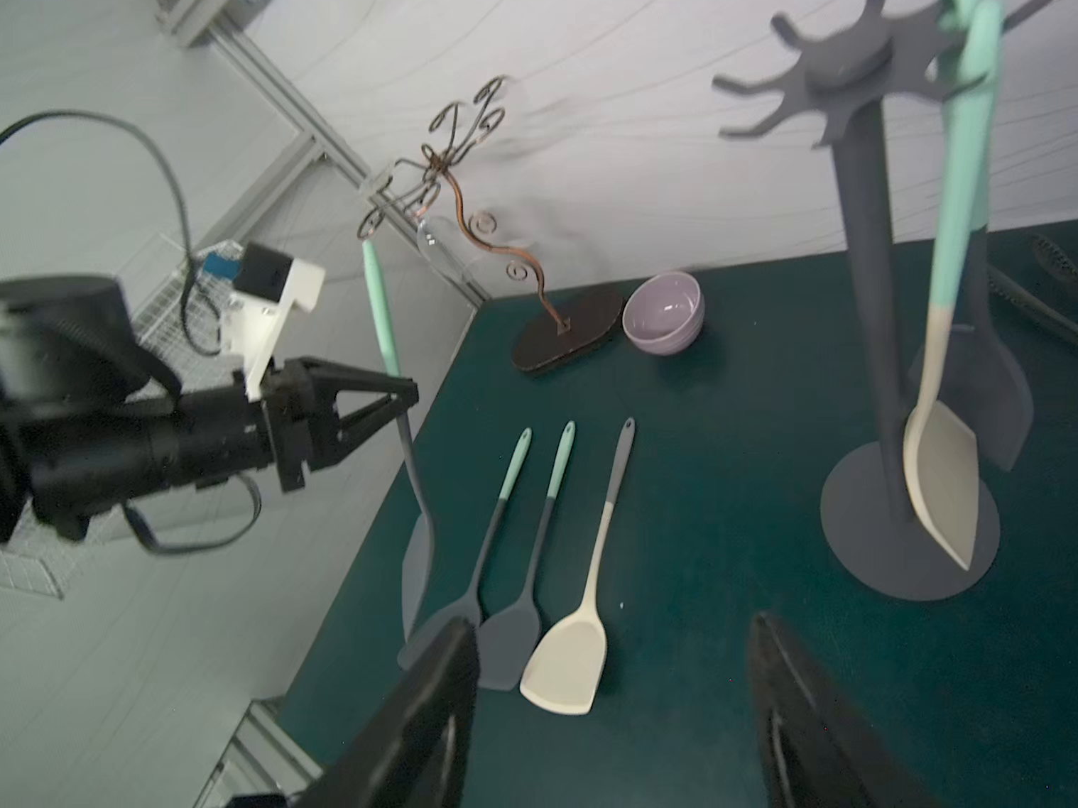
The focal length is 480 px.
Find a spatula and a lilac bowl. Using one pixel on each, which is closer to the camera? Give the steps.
Spatula: at (563, 670), depth: about 49.9 cm
Lilac bowl: at (662, 315), depth: about 69.2 cm
Comparison: 49.9 < 69.2
Closer to the camera: spatula
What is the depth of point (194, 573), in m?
0.637
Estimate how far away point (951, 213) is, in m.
0.199
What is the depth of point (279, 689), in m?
0.719
